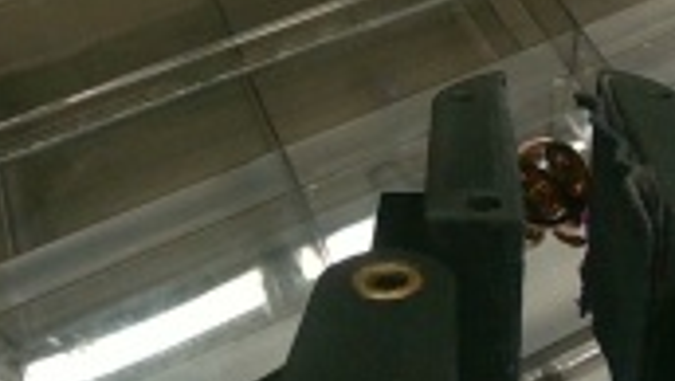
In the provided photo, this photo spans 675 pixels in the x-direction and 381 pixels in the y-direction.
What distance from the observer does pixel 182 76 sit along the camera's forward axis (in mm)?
178

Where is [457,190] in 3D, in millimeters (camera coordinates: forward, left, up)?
(83, -12, 0)

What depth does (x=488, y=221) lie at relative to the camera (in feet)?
0.257

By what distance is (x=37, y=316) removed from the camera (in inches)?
8.12

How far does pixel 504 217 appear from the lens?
78 millimetres

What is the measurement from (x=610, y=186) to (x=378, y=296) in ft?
0.112

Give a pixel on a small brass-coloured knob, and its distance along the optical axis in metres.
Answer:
(551,182), 0.108 metres

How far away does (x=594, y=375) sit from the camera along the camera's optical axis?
150 millimetres

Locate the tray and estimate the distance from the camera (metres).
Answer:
[288,41], 0.178 metres

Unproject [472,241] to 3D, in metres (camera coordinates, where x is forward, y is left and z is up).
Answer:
(0.079, -0.013, -0.005)

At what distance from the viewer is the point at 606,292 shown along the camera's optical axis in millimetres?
91

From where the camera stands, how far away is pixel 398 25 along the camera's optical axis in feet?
0.588

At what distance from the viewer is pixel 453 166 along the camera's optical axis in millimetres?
87
